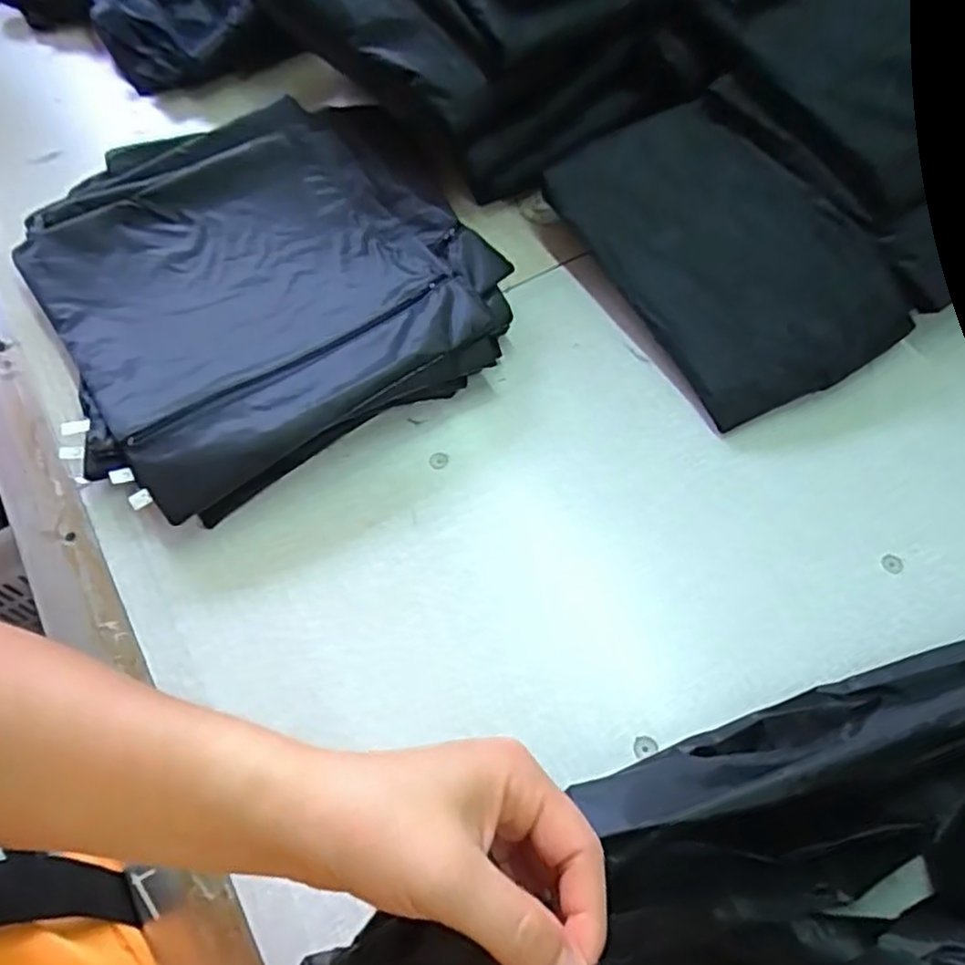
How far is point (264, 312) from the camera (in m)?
0.56
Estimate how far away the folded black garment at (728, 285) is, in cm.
58.7
